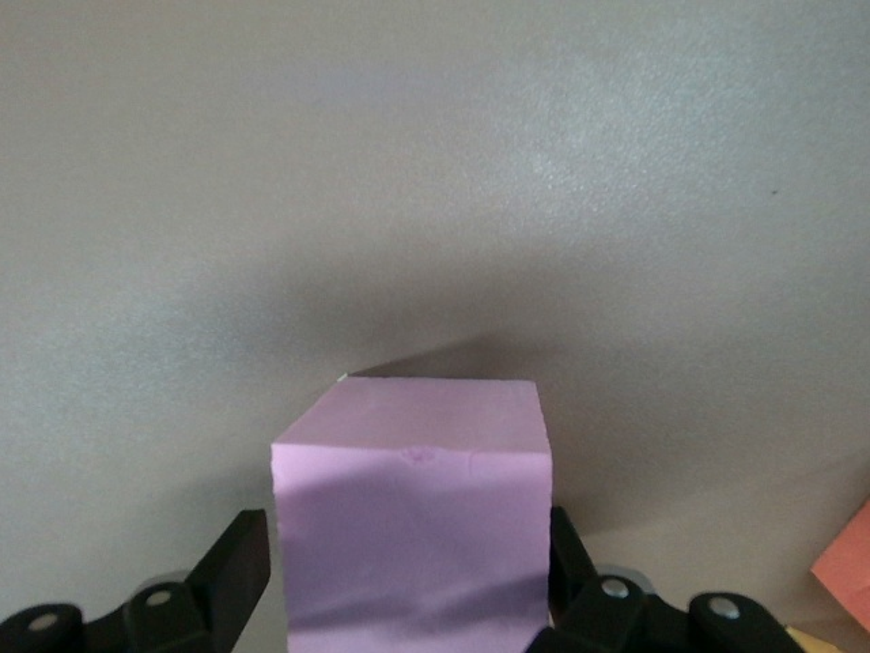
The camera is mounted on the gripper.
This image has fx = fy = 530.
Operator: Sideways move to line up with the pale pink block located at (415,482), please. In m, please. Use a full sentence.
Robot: The TCP must translate sideways to align with the pale pink block located at (415,482), by 0.005 m to the right.
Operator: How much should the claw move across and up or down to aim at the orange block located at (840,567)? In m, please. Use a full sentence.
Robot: Depth aside, aligning with the orange block located at (840,567) needs a move of 0.132 m to the right and 0.012 m down.
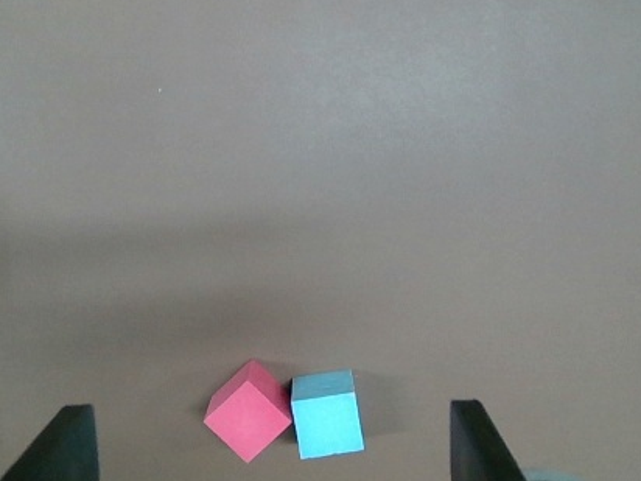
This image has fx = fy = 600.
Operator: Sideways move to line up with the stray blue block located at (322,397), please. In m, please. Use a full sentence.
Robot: The TCP must translate sideways to align with the stray blue block located at (322,397), by 0.022 m to the right.
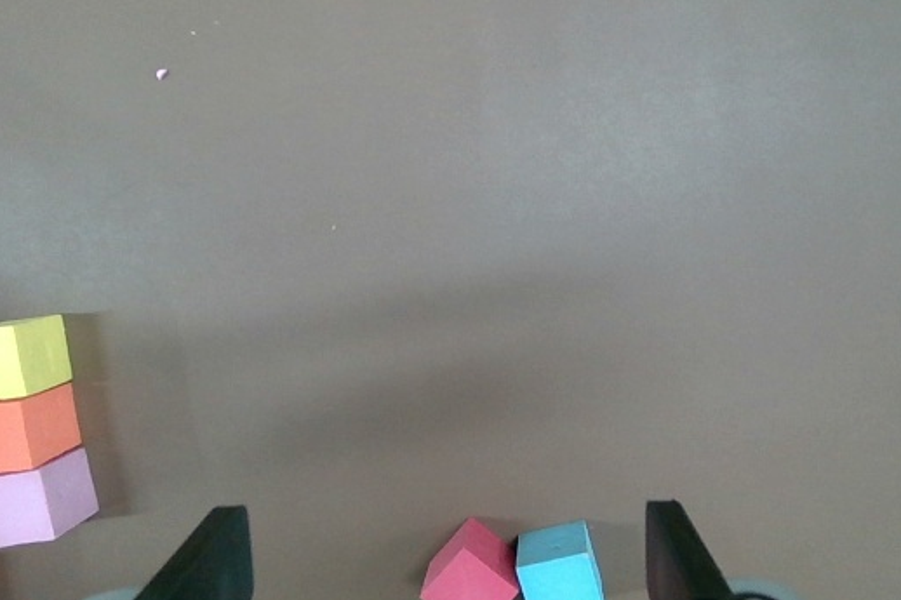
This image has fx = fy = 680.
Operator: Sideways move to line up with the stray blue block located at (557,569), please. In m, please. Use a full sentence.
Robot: The TCP must translate sideways to align with the stray blue block located at (557,569), by 0.066 m to the right.
